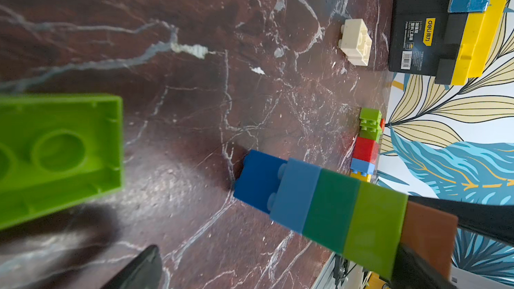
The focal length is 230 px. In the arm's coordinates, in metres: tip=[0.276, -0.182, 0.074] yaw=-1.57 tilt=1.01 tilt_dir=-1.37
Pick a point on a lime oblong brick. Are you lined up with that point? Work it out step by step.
Lime oblong brick: pixel (31, 159)
Going straight down, the gripper lands at: (184, 203)
Error right in the image ≈ -0.051 m
Error up in the image ≈ 0.049 m
Image right, in the arm's axes = (cos(yaw), sin(yaw)) = (cos(-1.57), sin(-1.57)) = (0.001, -1.000)
Image up, in the arm's axes = (-sin(yaw), cos(yaw)) = (1.000, 0.001)
Move = error right × image right + error up × image up = -0.051 × (0.001, -1.000) + 0.049 × (1.000, 0.001) = (0.049, 0.051) m
Goal = tip + move = (0.276, -0.182) + (0.049, 0.051) = (0.325, -0.131) m
Distance to move = √(0.049² + 0.051²) = 0.071 m
Lined up (within 0.02 m)? 0.071 ≥ 0.02, so no
